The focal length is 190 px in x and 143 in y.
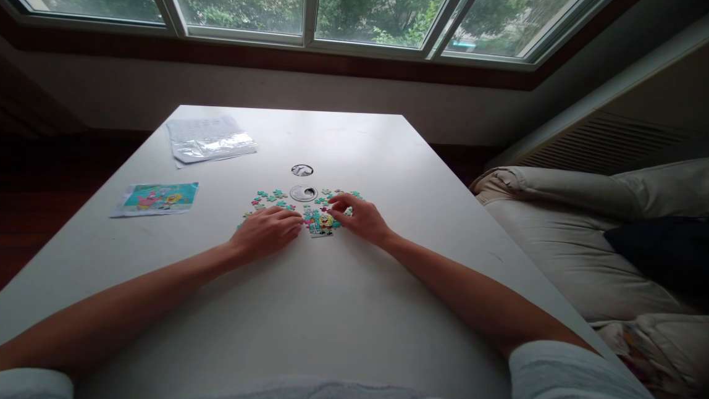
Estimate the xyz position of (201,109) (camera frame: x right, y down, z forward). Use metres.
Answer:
(-0.579, -0.457, 0.601)

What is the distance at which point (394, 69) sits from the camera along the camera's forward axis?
1427mm

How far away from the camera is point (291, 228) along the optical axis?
1.127ft

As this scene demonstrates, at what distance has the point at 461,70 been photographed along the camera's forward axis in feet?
4.909

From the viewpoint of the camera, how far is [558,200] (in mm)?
1295

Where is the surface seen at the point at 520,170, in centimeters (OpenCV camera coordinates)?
(90.4, -22.7, 129.8)

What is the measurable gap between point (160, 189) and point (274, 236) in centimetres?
34.2

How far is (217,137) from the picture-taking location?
0.510 meters

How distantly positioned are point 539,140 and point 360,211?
6.954 ft

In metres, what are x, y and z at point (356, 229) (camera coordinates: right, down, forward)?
(0.000, 0.071, 0.357)

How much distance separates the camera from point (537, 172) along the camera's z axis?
126.9 cm

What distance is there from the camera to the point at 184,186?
389 mm

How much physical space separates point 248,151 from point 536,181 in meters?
1.443

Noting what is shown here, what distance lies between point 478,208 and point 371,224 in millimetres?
364

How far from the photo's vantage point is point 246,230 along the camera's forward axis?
0.291 meters

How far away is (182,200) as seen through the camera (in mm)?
363
